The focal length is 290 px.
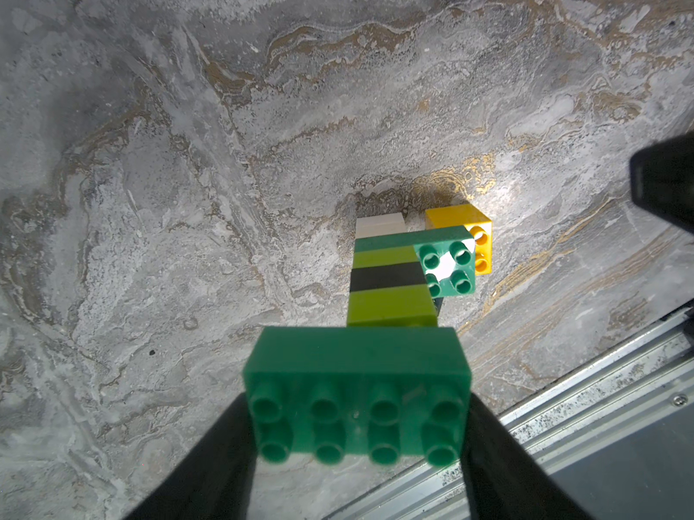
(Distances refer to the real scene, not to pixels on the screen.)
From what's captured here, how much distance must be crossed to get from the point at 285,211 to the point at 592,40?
208mm

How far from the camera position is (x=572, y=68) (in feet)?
0.524

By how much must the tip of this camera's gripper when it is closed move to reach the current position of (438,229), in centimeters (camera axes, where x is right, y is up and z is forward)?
(4.5, 6.2, 5.8)

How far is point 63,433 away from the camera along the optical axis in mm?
315

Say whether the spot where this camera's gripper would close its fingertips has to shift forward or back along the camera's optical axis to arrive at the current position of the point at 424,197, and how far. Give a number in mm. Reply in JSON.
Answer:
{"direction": "forward", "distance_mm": 99}

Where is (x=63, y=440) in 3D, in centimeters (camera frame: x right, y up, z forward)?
(-28.8, -17.1, 31.9)

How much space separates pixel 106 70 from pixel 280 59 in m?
0.107

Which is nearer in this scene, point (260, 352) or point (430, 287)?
point (260, 352)

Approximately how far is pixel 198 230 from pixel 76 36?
0.403 ft

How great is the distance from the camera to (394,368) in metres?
0.075

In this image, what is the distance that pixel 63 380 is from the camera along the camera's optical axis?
0.937 ft

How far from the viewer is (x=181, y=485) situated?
6.5cm

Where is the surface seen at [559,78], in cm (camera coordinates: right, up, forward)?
(12.6, 10.0, 16.2)

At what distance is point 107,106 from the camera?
18.8 centimetres

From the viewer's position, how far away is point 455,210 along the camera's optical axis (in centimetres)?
18.8

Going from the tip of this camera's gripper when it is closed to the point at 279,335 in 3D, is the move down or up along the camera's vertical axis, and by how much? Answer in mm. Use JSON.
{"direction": "up", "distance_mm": 26}

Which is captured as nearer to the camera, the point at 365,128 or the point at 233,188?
the point at 365,128

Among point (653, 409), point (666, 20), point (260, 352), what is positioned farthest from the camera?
point (653, 409)

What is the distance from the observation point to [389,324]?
97 mm

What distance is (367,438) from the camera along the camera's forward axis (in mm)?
80

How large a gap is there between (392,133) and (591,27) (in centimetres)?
12.1

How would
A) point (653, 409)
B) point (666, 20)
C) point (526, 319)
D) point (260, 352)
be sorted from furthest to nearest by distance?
point (653, 409) > point (526, 319) > point (666, 20) > point (260, 352)

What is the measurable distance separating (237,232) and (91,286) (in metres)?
0.132

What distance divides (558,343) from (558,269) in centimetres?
6.6

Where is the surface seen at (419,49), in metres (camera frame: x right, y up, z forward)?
(0.042, 0.114, 0.162)

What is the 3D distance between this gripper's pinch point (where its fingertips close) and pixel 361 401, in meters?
0.024
